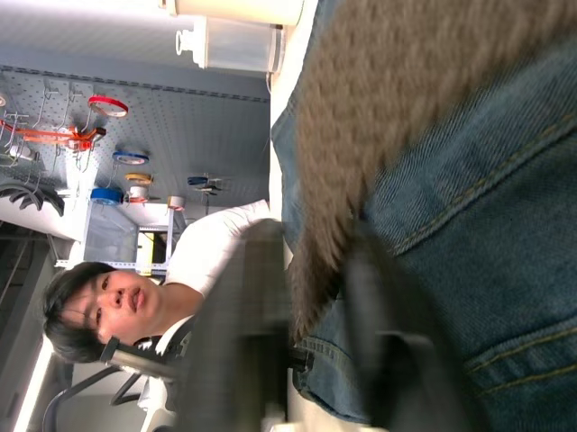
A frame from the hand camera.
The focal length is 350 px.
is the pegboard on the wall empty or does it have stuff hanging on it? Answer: It has stuff hanging on it, including rolls of tape.
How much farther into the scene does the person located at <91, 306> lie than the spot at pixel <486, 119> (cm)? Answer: Depth difference is 59.2cm.
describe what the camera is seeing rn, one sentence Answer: A sideways wrist-cam view of blurry dark gripper fingers at a brown knit item on top of blue denim, with a dark-haired person in a white top and a pegboard of tools and tape rolls behind.
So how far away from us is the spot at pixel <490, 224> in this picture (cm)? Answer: It's 11.7cm away.
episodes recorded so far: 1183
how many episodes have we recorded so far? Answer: We've recorded 1183 episodes so far.
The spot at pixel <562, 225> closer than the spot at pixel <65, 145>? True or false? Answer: True
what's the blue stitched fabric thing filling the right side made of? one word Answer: Denim
